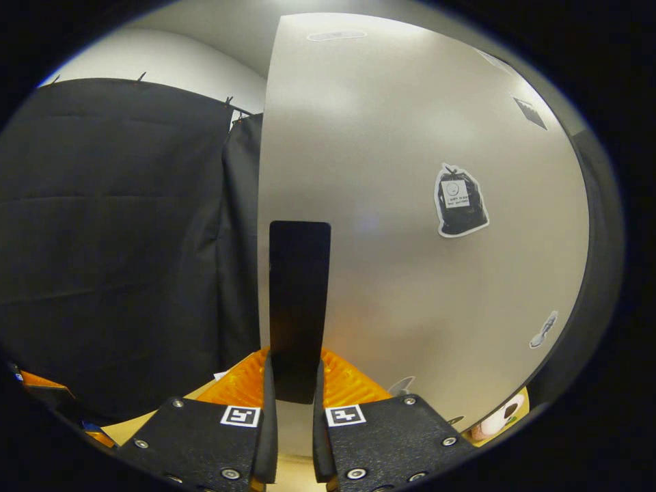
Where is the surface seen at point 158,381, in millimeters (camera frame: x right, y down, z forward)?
(-623, 602, 492)

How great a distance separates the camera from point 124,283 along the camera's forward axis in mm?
485

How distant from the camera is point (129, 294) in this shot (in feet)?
1.63

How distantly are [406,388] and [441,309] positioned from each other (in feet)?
0.29

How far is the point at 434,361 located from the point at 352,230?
0.13 m

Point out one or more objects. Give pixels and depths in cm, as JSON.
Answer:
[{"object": "dark bag", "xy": [459, 200], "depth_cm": 12.8}]

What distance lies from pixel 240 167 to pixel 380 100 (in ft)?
3.26

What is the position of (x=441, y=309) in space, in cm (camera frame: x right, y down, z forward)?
(8.0, 4.8, 13.2)

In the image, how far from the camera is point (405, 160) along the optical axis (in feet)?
0.42

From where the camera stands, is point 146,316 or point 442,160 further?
point 146,316

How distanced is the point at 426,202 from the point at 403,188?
1.8 cm

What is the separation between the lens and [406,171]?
130mm

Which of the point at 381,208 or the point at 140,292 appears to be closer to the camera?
the point at 381,208

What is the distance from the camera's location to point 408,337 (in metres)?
0.14

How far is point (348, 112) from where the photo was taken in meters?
0.13

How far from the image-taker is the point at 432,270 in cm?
13.3

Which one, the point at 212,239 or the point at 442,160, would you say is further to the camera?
the point at 212,239

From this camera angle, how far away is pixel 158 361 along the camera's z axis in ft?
1.73
